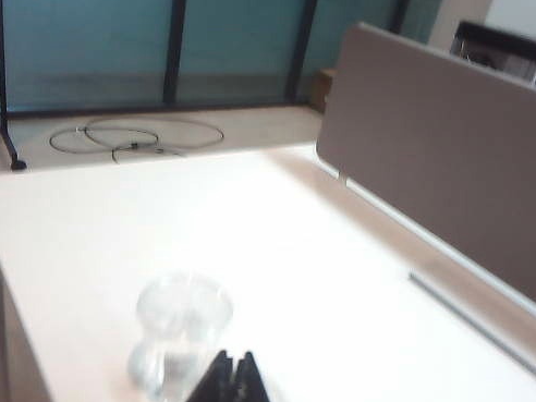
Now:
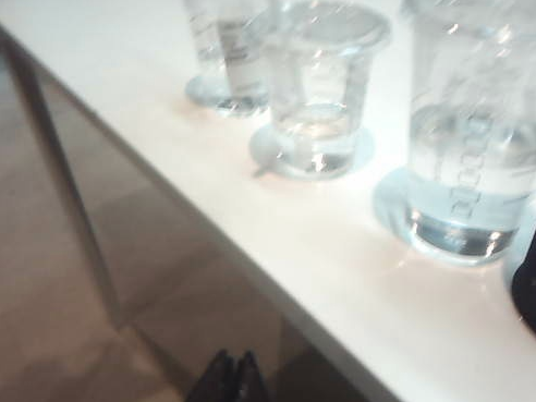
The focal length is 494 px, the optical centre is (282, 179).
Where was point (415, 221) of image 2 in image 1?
out of view
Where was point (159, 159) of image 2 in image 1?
out of view
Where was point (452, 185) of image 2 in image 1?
out of view
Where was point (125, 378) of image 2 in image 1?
out of view
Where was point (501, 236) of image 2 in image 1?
out of view
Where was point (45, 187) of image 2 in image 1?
out of view
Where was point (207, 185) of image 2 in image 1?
out of view
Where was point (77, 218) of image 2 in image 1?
[1, 372]
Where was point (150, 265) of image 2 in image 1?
out of view
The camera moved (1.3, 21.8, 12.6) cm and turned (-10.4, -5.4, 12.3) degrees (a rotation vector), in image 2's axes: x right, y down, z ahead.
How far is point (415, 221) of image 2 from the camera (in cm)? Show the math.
Same point in image 1: out of view, so can't triangulate
Depth by eye ~ 29.6 cm
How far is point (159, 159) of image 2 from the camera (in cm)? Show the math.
Same point in image 1: out of view, so can't triangulate
Depth by eye ~ 39.5 cm
